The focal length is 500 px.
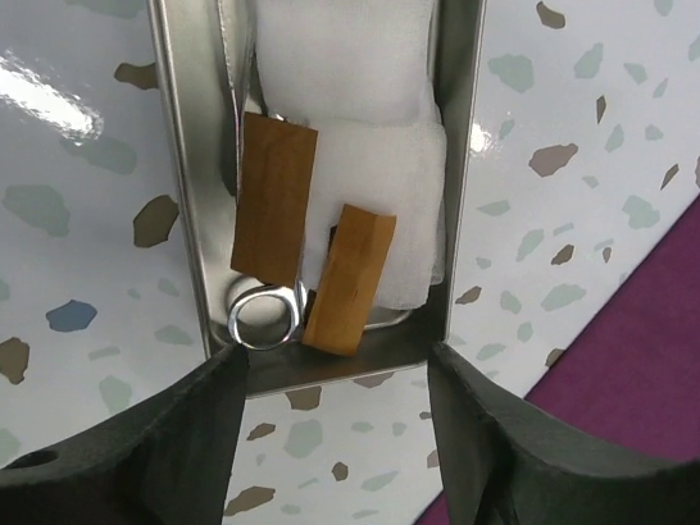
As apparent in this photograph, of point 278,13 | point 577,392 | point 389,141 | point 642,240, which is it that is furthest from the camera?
point 577,392

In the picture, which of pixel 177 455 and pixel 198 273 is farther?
pixel 198 273

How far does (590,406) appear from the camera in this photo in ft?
0.915

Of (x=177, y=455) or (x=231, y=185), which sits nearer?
(x=177, y=455)

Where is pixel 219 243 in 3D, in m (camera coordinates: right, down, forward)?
(-0.045, -0.007, 0.177)

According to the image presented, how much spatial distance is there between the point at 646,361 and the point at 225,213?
24.6 cm

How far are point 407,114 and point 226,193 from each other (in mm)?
66

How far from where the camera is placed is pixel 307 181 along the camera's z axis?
0.159 m

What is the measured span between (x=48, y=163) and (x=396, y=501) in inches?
9.09

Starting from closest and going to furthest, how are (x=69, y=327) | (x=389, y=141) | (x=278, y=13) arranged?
(x=278, y=13) < (x=389, y=141) < (x=69, y=327)

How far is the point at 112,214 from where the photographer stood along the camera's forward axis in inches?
6.41

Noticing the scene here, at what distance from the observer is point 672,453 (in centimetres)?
33.0

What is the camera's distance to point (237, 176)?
0.545 feet

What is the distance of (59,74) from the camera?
14.2 cm

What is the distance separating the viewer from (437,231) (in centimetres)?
17.5

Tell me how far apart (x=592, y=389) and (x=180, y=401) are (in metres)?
0.247

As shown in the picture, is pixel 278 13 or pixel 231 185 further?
pixel 231 185

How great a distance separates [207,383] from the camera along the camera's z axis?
0.363 ft

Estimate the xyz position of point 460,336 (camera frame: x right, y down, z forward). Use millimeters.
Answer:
(51, 34, 229)

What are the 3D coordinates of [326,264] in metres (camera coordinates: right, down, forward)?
(-0.008, 0.001, 0.172)

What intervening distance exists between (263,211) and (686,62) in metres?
0.180

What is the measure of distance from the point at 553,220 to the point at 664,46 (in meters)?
0.079

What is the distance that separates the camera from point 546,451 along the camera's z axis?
70mm
